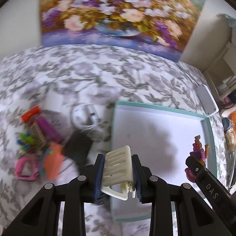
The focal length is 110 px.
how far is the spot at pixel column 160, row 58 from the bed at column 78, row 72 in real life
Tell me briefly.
Looks like 12.6 in.
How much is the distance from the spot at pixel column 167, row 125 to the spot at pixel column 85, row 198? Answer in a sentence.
It comes to 9.5 in.
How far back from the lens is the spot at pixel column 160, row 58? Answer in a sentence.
The camera is 15.0 in from the spot at pixel column 160, row 58.
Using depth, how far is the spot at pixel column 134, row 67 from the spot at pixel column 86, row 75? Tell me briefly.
About 5.9 in apart.
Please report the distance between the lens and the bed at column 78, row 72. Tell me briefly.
About 10.7 in from the camera.
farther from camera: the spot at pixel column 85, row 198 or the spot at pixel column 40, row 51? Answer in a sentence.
The farther one is the spot at pixel column 40, row 51.
